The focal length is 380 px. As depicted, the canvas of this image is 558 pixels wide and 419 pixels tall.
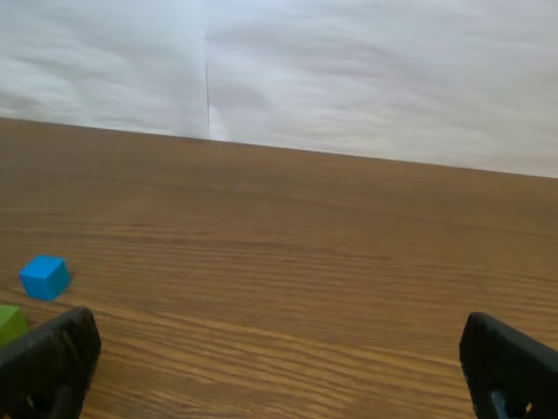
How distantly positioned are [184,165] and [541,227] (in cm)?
48.8

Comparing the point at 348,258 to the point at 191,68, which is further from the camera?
the point at 191,68

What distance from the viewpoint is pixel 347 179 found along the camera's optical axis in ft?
1.835

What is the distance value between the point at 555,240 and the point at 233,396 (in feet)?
1.367

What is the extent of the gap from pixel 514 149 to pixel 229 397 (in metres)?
0.552

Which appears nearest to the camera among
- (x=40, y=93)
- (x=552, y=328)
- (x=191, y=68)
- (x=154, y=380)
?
(x=154, y=380)

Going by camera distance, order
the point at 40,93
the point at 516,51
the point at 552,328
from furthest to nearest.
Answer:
the point at 40,93
the point at 516,51
the point at 552,328

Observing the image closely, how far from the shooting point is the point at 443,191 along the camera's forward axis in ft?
1.779

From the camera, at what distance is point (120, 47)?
0.605 m

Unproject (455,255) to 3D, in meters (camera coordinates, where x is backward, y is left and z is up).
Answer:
(-0.417, -0.193, -0.051)

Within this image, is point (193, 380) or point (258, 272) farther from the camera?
point (258, 272)

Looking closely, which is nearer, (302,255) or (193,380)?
(193,380)

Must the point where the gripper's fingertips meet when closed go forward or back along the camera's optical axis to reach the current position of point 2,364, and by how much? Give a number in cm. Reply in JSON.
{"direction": "back", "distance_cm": 2.8}

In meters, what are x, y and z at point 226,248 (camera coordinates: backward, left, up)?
(-0.409, 0.057, -0.042)

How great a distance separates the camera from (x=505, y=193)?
0.544m

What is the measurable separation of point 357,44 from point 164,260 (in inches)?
15.53

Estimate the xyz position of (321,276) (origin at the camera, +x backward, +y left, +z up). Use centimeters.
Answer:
(-37.8, -4.2, -6.6)

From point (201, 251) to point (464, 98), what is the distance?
434mm

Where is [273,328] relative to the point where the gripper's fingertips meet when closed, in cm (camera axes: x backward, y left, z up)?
(-22.0, 0.4, -6.9)

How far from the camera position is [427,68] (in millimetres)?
540

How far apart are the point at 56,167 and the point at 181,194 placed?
20.7cm

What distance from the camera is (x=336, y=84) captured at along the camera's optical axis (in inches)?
22.58

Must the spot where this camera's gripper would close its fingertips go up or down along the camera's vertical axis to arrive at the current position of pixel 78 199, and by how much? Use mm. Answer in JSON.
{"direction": "up", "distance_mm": 44}

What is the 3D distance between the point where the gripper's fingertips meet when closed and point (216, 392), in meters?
0.198

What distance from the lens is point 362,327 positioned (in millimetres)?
323

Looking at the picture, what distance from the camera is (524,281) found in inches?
15.21

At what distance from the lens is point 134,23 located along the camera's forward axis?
1.906 feet
